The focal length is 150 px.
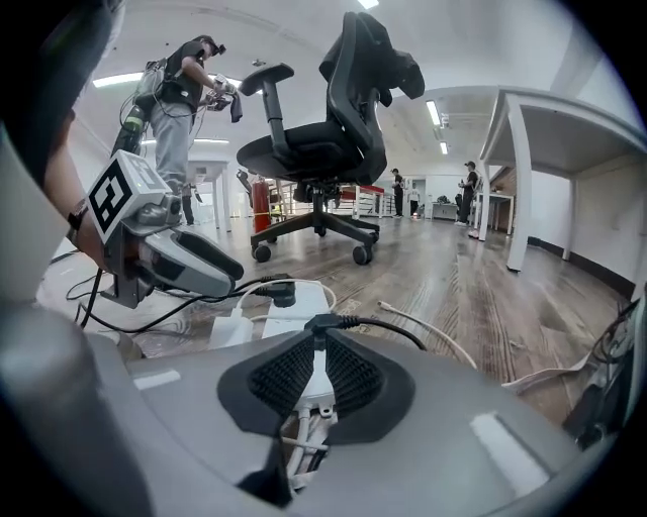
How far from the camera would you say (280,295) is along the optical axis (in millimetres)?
219

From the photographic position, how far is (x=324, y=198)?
71.3 cm

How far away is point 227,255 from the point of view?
0.605 feet

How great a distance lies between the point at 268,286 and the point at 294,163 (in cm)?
47.7

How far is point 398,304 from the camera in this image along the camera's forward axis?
0.266 meters

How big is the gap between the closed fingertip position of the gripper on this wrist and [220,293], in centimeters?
10.3

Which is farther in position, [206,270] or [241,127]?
[241,127]

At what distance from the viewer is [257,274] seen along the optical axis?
424 mm

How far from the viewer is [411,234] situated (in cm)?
114.5

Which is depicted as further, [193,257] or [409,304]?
[409,304]

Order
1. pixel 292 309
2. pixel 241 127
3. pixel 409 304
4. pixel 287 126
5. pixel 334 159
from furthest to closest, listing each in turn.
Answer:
pixel 241 127 > pixel 287 126 > pixel 334 159 > pixel 409 304 > pixel 292 309

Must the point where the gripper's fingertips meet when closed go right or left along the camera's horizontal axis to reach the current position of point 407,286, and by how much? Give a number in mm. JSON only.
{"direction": "right", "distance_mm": 211}

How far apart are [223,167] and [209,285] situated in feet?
5.760

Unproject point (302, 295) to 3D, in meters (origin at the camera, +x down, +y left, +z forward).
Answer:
(0.068, 0.034, 0.254)

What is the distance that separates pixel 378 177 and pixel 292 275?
1.776 feet

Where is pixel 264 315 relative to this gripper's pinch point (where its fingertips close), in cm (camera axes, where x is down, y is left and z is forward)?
(4.6, 8.9, 12.7)

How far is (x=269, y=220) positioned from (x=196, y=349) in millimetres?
1100

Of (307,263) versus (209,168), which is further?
(209,168)

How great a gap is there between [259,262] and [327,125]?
498 mm

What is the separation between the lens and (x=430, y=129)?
3526mm

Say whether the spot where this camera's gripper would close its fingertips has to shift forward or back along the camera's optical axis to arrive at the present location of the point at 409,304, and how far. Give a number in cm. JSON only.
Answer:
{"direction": "forward", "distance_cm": 15.8}

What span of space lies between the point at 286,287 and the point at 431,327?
0.772ft

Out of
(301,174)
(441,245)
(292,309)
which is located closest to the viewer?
(292,309)

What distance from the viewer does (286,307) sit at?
0.718 ft

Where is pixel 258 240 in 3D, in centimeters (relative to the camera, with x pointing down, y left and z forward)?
(-5.3, 22.7, 51.5)

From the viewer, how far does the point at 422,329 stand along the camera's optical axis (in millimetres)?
196

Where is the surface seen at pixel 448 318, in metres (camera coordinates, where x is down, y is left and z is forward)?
(0.110, -0.219, 0.210)
